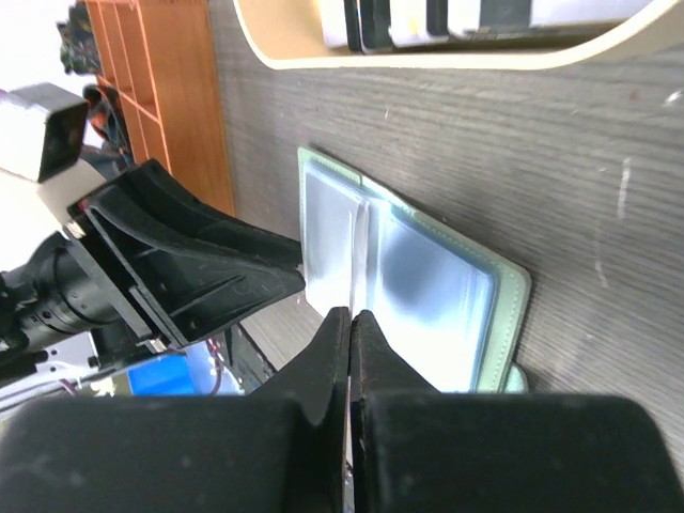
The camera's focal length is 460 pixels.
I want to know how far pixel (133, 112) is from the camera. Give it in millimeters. 480 mm
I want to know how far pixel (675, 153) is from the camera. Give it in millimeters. 109 mm
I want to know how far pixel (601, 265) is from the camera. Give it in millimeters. 133 mm
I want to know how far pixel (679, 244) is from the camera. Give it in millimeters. 114 mm
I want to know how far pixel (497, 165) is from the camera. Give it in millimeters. 157 mm
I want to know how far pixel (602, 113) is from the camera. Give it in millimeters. 122 mm
